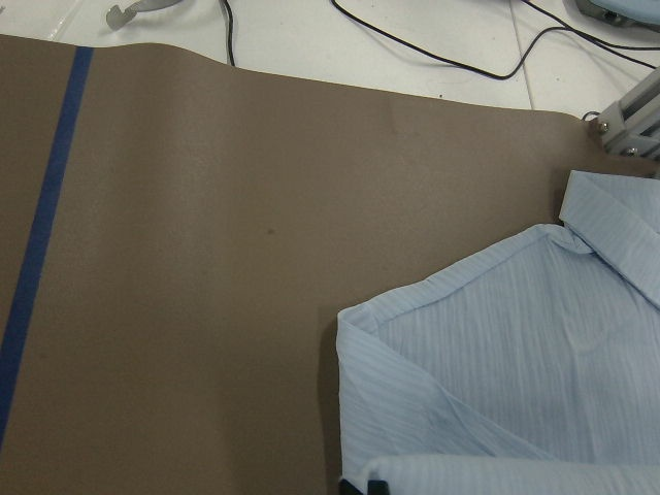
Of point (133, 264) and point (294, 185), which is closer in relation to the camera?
point (133, 264)

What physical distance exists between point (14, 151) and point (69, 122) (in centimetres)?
3.3

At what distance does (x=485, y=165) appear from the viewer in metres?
0.335

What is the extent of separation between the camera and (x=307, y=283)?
0.273 meters

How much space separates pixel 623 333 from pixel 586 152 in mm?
139

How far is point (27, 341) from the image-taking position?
0.229 m

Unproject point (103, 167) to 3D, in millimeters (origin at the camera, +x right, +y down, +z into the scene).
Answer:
(-128, -47, 271)

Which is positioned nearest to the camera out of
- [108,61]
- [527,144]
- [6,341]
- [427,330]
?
[6,341]

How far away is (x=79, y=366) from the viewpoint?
0.755 feet

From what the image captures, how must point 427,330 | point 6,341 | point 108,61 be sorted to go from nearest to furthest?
point 6,341
point 427,330
point 108,61

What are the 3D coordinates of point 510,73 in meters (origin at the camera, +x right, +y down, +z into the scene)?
(0.200, -0.196, 0.531)

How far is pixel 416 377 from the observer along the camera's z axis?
0.825ft

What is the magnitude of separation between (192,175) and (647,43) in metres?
0.623

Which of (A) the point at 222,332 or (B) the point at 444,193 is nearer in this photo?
(A) the point at 222,332

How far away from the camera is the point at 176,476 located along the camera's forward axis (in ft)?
0.727

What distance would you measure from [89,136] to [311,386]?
0.622ft

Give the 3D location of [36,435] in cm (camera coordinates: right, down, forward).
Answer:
(-13.3, 8.4, 21.5)

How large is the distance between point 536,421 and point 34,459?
0.836 ft

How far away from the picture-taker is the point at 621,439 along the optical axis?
27.8 centimetres

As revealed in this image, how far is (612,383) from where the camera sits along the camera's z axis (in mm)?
291

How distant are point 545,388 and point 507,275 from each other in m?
0.070

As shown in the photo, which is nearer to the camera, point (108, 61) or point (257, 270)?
point (257, 270)

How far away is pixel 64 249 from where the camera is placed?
249mm
